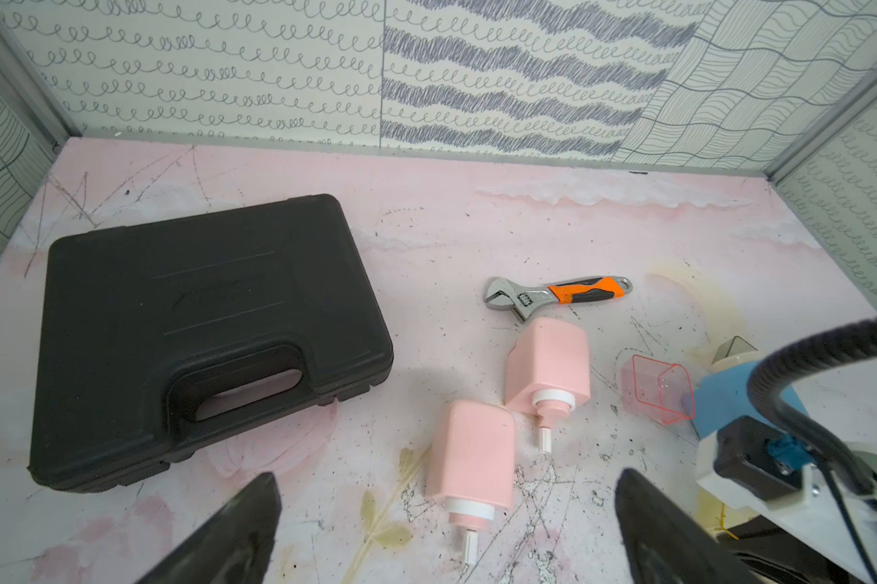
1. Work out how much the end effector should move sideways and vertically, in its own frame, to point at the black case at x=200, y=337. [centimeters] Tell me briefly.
It's 18.5 cm to the left and 5.7 cm down.
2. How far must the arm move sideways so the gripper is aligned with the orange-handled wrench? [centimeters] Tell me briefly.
Roughly 13.4 cm to the right for the orange-handled wrench.
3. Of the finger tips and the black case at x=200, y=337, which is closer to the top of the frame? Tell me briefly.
The black case at x=200, y=337 is closer to the top edge than the finger tips.
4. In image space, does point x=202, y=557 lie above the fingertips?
No.
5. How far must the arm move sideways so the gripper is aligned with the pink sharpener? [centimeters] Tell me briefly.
Roughly 1.7 cm to the right for the pink sharpener.
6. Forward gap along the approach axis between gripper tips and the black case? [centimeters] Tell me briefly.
15.7 cm ahead.
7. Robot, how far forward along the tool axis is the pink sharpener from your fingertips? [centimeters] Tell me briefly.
The pink sharpener is 10.5 cm ahead.
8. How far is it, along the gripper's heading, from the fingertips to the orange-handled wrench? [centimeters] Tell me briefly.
31.0 cm more.
